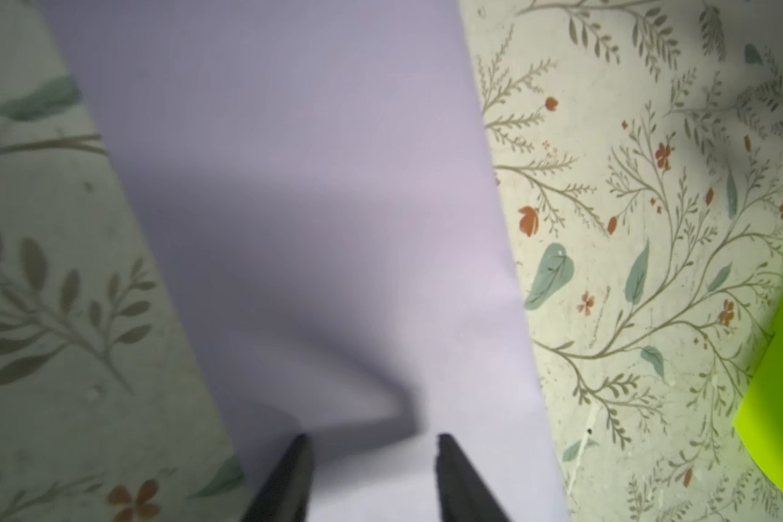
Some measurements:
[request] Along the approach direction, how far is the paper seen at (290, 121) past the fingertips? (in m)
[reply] 0.039
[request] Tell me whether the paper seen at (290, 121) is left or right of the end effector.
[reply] left
